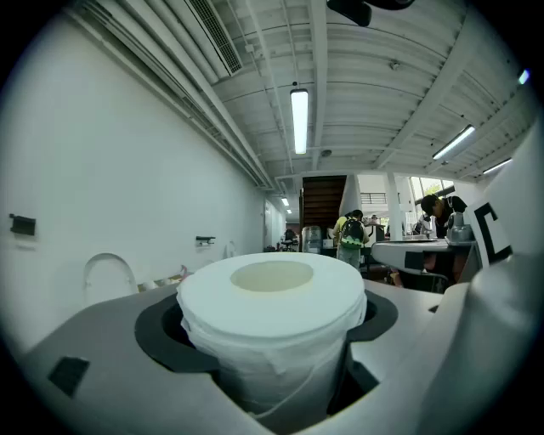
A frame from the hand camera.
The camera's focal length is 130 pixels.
Where along the depth axis is pixel (229,208), counting from the camera? No need to be exact.

Somewhere near 2.4 meters.

Work out how far pixel (276,217) is from the camera's viewpoint. No need to be exact.

That's 5.9 meters.

Need depth of pixel (235,176) from the camera. No need to be exact.

Close to 2.6 meters.

is pixel (237,113) closer than 0.73 meters to the camera

No

how far past pixel (307,148) is pixel (330,195), depth-wise
No need to be exact.

Around 1.8 meters deeper.

What's the depth to pixel (301,111)? No need to be exact.

The depth is 1.3 meters.

I need the actual distance from pixel (307,148) to pixel (276,217), not the on-screen one. No need to be exact.

Looks like 3.9 meters.

